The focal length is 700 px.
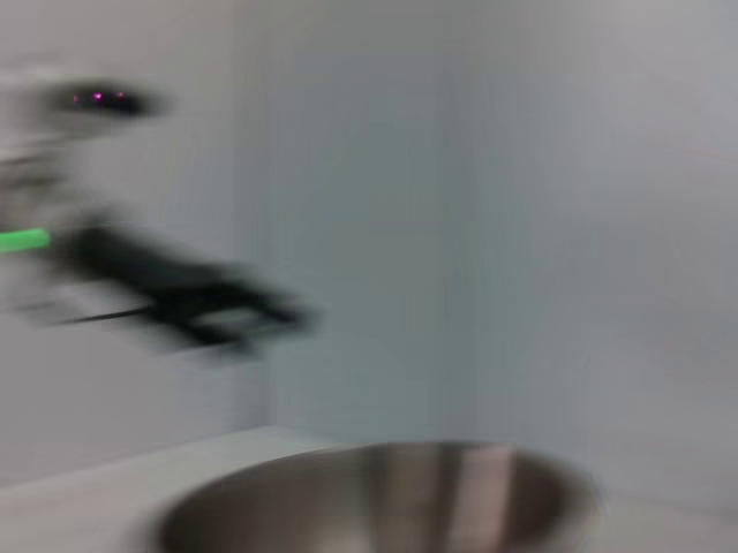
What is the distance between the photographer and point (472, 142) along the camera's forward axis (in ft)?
2.282

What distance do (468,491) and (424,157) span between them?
0.406 m

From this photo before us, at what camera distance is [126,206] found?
2.885 feet

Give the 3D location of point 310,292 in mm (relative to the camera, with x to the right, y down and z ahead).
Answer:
(-84, 18, 881)

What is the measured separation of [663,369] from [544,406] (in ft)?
0.385

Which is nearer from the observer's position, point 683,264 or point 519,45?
point 683,264

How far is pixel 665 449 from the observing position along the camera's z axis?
1.818 feet

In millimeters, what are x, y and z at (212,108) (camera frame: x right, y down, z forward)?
(-212, -219, 905)

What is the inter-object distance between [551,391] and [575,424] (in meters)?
0.035

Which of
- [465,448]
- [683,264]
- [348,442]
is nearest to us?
[465,448]

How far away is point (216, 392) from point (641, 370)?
631 mm

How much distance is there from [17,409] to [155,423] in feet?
0.572

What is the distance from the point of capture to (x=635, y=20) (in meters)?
0.573

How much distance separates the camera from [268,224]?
3.099 feet

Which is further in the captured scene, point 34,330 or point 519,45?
point 34,330

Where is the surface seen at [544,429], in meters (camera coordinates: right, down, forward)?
(0.152, 0.137, 0.634)

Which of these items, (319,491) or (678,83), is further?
(678,83)

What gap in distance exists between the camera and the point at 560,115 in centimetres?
61.9

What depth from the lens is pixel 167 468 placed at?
85.5 centimetres

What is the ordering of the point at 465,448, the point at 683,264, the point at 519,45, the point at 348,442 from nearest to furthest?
the point at 465,448 → the point at 683,264 → the point at 519,45 → the point at 348,442

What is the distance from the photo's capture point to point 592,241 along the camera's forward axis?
0.595 m

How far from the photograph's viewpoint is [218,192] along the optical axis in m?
0.956

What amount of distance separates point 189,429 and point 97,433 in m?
0.128
